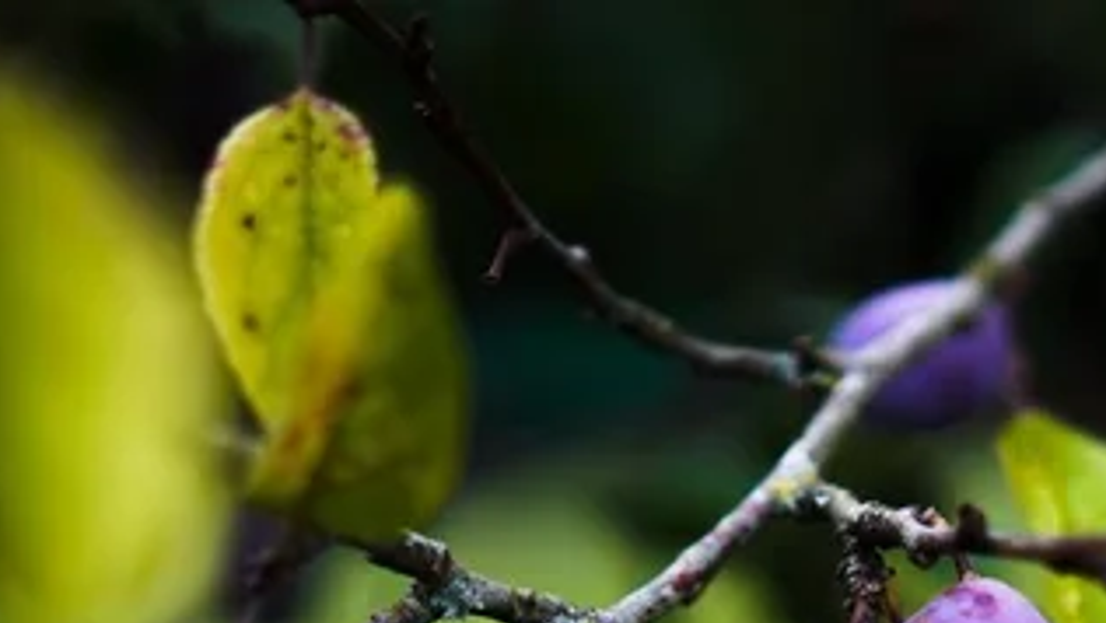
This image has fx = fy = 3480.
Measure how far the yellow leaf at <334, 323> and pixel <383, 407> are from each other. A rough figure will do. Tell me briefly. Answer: Approximately 12 mm.
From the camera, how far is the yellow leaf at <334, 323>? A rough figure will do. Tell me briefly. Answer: It's about 434 mm away.
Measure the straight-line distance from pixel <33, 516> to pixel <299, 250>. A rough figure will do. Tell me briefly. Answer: Estimated: 77 mm.
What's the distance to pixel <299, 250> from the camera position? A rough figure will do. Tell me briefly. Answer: It's roughly 500 mm from the lens.
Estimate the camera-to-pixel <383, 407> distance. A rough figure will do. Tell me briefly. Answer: 435 mm.
